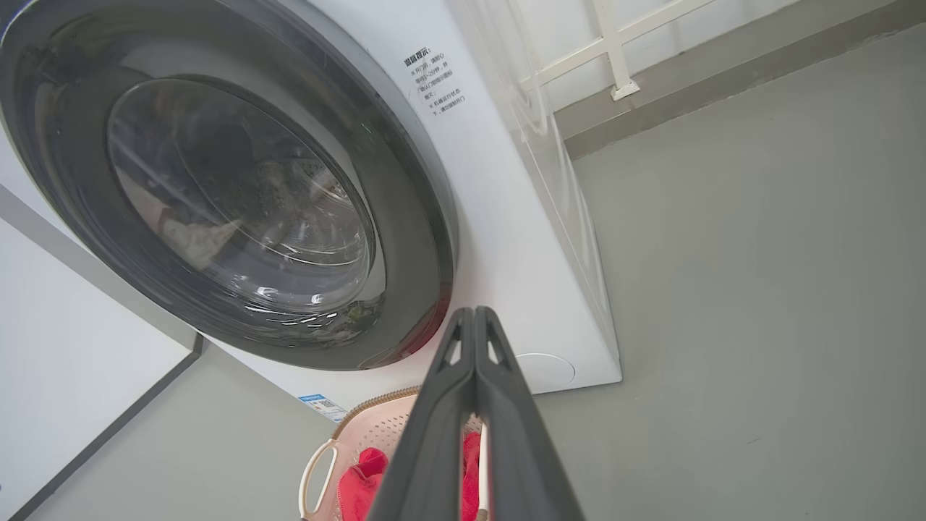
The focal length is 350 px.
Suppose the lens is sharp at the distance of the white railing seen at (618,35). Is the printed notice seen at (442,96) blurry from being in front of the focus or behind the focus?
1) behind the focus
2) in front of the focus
2

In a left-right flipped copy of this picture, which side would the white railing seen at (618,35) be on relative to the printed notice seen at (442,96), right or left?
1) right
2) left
2

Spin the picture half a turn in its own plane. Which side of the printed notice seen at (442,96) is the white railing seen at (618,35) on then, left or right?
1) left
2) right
1

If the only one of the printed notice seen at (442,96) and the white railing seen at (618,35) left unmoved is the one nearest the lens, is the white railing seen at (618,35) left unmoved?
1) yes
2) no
2

